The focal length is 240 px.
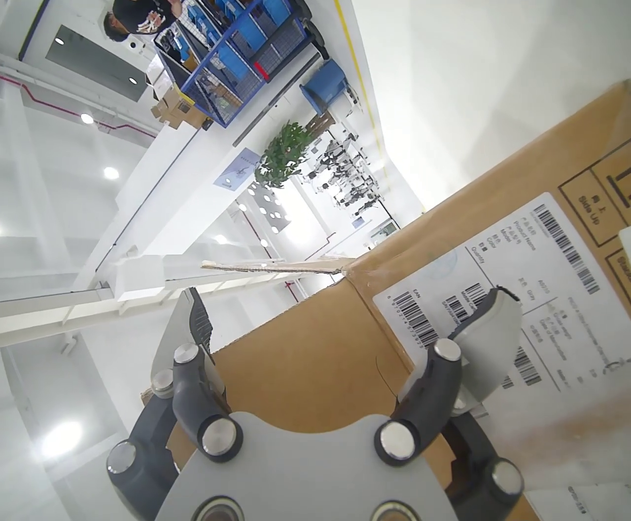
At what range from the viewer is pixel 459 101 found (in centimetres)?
24.9

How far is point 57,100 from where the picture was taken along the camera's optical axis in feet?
10.935

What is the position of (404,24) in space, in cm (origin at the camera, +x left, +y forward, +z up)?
(-9.9, 22.8, 25.2)

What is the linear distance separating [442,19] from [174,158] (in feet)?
10.814

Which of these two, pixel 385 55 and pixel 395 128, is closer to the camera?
pixel 385 55

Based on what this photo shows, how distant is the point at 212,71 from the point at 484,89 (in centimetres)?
291.1

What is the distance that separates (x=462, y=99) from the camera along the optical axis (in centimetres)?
24.1

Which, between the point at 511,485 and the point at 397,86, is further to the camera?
the point at 397,86

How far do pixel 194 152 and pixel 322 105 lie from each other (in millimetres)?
1563

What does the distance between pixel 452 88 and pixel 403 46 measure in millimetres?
86

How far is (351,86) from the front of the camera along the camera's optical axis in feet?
8.938

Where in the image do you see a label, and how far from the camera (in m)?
(494, 256), 0.111 m

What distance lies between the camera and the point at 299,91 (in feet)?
8.446

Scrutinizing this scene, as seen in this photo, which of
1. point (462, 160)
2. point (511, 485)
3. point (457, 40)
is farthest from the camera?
point (462, 160)

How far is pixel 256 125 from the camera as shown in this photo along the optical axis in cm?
258.1

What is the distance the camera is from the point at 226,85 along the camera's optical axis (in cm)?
233.0

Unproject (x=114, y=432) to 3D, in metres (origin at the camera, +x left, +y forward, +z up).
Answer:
(2.216, 2.617, -1.875)

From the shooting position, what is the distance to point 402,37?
0.251 meters
